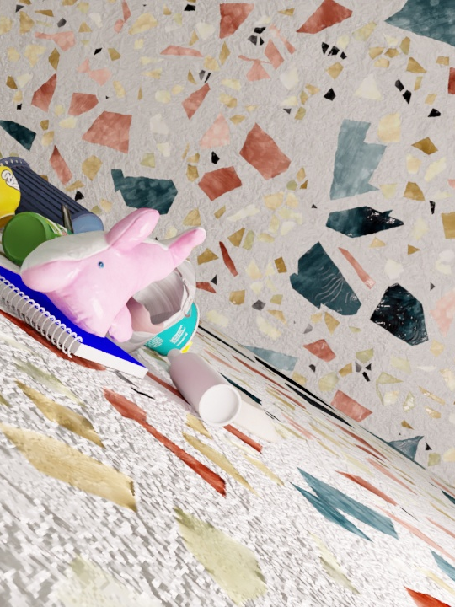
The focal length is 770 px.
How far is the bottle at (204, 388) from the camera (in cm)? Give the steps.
Opposite edges: (169, 353), (233, 418)
Real span ≈ 11.6 cm
Span in pixels = sqrt((233 - 169)^2 + (418 - 353)^2) = 91 px
Distance from the camera = focal length * real span / span in pixels = 770 * 11.6 / 91 = 98.2 cm
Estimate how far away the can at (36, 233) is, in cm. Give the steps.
Opposite edges: (6, 257), (56, 223)
Real span ≈ 9.8 cm
Span in pixels = sqrt((56 - 6)^2 + (257 - 223)^2) = 60 px
Distance from the camera = focal length * real span / span in pixels = 770 * 9.8 / 60 = 125.8 cm
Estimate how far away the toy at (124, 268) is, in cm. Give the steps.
Opposite edges: (156, 210), (81, 329)
Real span ≈ 15.9 cm
Span in pixels = sqrt((156 - 81)^2 + (329 - 210)^2) = 141 px
Distance from the camera = focal length * real span / span in pixels = 770 * 15.9 / 141 = 86.8 cm
